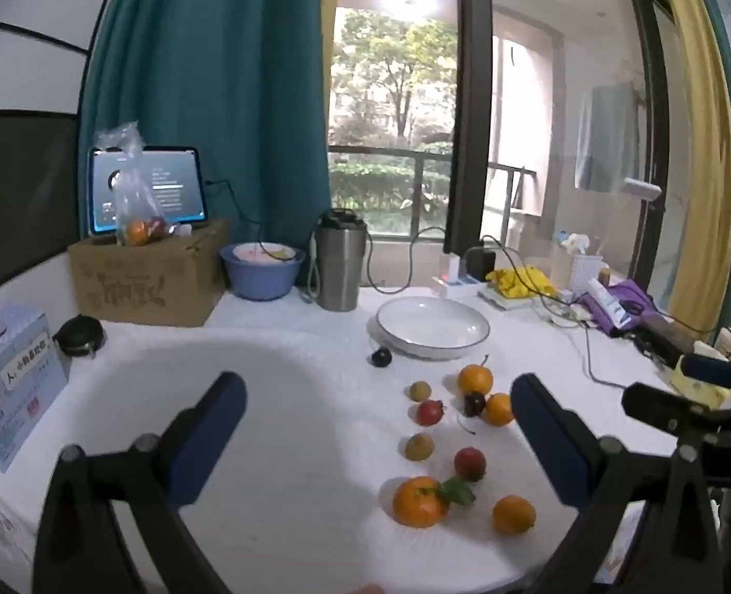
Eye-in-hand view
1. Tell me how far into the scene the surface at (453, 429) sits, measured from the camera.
about 0.306 m
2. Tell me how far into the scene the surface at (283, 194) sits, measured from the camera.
about 0.584 m
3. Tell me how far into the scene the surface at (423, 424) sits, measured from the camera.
about 0.309 m
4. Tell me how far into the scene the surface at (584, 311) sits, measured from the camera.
about 0.536 m
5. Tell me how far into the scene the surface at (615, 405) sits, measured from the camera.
about 0.307 m
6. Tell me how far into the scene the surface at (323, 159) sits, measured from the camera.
about 0.525 m
